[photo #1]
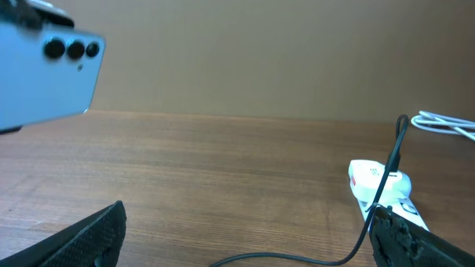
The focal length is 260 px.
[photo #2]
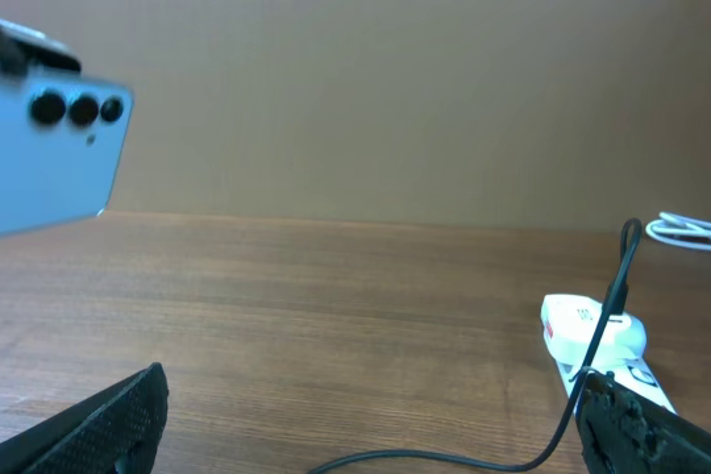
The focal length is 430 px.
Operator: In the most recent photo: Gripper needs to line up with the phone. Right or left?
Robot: left
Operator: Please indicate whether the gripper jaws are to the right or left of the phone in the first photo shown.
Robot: right
